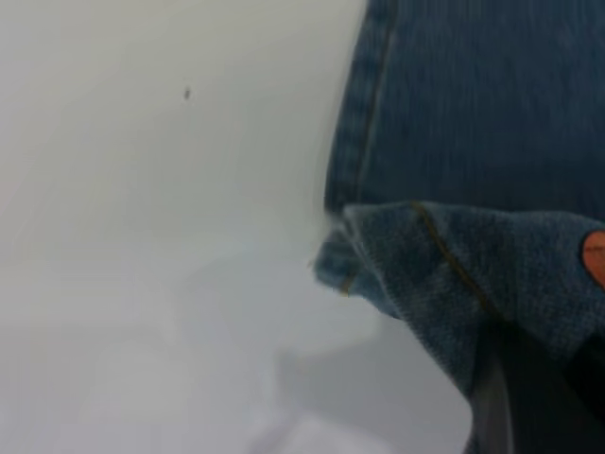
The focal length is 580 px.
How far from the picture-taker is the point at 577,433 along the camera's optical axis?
3.37 inches

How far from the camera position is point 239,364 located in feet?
0.915

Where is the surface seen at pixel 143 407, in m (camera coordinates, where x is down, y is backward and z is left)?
(0.087, -0.291, 0.082)

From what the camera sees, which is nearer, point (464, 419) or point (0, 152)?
point (464, 419)

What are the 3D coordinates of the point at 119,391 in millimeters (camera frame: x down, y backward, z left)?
(80, -296, 96)

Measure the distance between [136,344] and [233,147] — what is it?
0.112 metres

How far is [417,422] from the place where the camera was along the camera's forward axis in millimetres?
249

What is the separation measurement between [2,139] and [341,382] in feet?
0.803

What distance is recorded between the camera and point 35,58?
34.5 cm

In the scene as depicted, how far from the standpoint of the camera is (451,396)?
247 mm

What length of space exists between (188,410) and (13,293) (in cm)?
12.9

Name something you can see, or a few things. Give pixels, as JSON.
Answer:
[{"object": "leg hem", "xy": [454, 274]}]

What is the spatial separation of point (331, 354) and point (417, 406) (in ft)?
0.143

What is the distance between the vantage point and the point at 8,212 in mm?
337

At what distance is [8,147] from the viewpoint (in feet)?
1.122

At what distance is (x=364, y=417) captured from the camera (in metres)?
0.256
